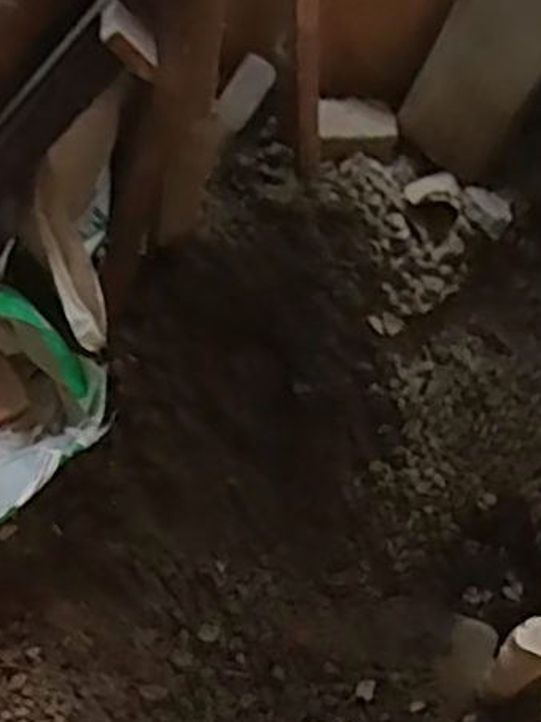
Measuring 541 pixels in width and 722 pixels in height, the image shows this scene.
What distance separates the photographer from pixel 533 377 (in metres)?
1.383

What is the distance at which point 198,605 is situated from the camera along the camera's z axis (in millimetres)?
1281

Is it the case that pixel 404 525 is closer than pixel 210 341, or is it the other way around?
pixel 210 341

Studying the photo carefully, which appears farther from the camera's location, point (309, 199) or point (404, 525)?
point (404, 525)

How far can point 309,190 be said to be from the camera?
125.6cm

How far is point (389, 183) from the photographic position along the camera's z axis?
1.341 m

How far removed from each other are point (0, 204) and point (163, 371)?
29.6 cm

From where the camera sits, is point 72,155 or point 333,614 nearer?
point 72,155

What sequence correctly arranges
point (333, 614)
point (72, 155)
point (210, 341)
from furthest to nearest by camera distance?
point (333, 614), point (210, 341), point (72, 155)

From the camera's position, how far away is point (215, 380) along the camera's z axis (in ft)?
4.115

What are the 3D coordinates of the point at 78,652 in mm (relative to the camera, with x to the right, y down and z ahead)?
(-262, 398, 1183)

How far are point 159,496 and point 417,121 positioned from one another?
63.4 cm

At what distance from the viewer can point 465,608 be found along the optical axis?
1.414m

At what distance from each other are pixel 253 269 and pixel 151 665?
1.852 ft

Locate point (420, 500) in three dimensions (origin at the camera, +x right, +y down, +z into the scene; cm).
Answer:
(23.2, 21.8, 140.6)

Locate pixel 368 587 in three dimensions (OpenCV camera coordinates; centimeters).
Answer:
(15.4, 35.7, 140.1)

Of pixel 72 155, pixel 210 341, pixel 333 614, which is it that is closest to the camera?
pixel 72 155

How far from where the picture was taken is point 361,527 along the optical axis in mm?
1403

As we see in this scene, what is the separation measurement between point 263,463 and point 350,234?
13.38 inches

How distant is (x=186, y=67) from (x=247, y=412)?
0.465 metres

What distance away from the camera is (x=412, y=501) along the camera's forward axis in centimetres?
140.7

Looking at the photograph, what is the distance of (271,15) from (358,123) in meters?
0.191

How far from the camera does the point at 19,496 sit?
3.428ft
